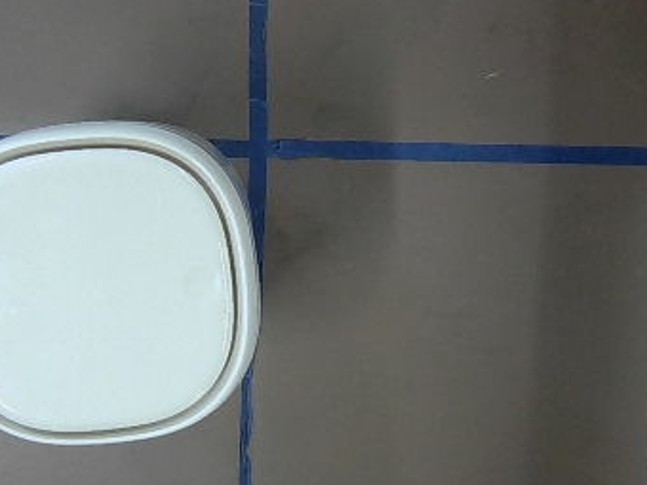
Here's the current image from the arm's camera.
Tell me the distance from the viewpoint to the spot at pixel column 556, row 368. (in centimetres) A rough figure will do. 51
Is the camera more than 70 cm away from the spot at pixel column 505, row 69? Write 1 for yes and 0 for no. 0
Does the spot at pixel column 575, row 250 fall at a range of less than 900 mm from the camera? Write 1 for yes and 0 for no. 1
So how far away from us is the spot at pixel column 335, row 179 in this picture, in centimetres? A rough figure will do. 48
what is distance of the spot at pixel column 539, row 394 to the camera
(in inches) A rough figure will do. 20
